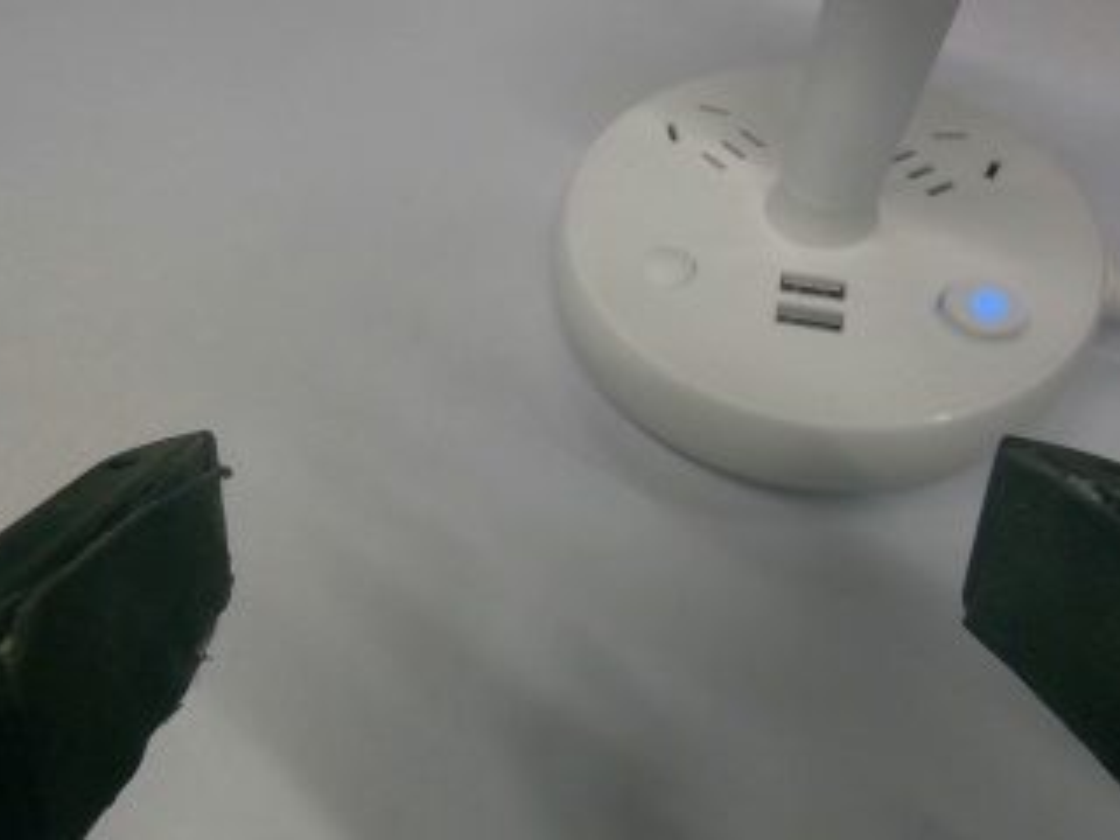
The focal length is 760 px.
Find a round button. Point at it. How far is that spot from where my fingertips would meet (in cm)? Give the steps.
Where the fingertips would meet: at (577, 463), depth: about 11.2 cm
Round button: at (985, 306), depth: about 15.0 cm
Ahead = object depth - fingertip depth = 15.0 - 11.2 = 3.8 cm
Right of the fingertips: about 8.4 cm
Down from the fingertips: about -2.9 cm
Distance = sqrt(ahead^2 + right^2 + down^2) = sqrt(3.8^2 + 8.4^2 + (-2.9)^2) = 9.7 cm
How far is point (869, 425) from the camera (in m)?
0.141
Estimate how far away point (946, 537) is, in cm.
15.7
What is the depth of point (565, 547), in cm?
16.2
